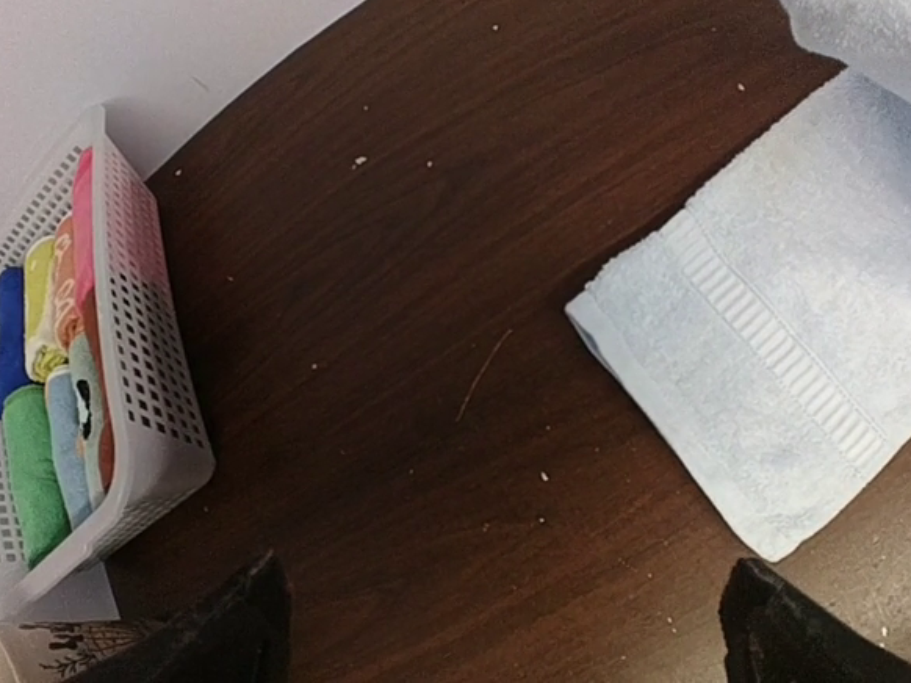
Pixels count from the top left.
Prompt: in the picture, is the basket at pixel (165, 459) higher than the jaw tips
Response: yes

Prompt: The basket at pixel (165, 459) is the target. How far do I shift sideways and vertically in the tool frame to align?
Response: 18.8 cm left and 8.3 cm down

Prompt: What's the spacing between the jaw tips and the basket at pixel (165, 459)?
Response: around 24.2 cm

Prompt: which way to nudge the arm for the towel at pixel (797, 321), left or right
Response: right

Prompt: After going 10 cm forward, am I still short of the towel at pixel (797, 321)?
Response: yes

